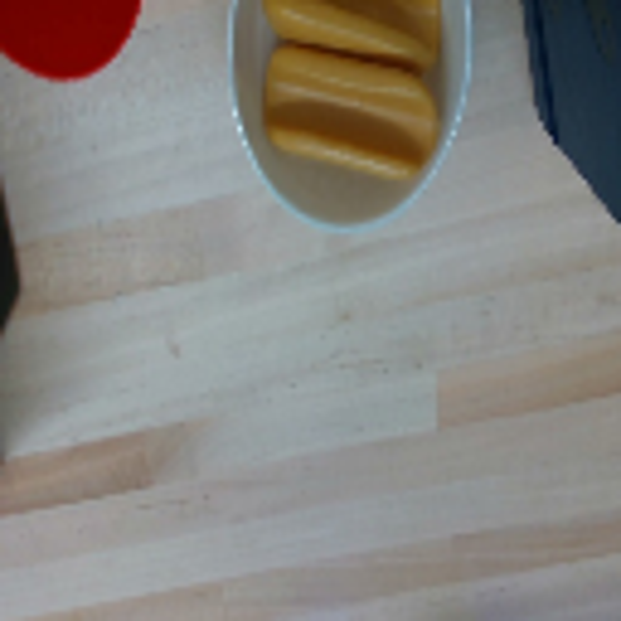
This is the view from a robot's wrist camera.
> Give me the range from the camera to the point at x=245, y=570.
Around 443 mm.
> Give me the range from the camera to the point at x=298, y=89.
Around 284 mm.
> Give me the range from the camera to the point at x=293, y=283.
Around 358 mm.
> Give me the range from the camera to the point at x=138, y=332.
Around 367 mm.
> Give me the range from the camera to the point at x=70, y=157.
Around 326 mm.
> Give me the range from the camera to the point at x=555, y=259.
Around 359 mm.
